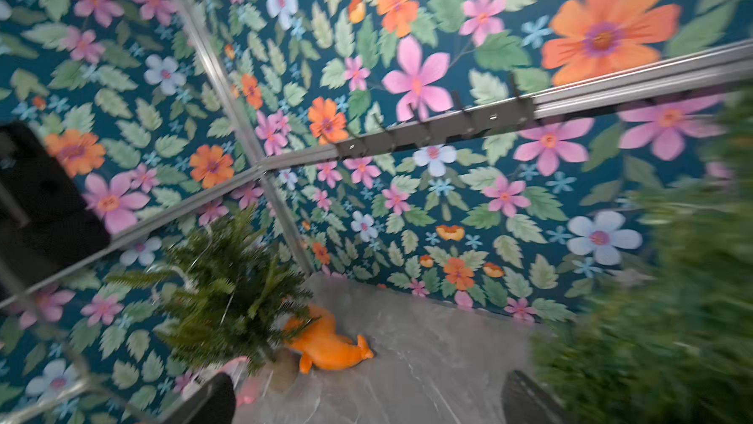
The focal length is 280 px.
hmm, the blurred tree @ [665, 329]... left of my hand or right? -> I'd say right.
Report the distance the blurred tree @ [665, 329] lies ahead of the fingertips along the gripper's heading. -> Close to 3.9 cm.
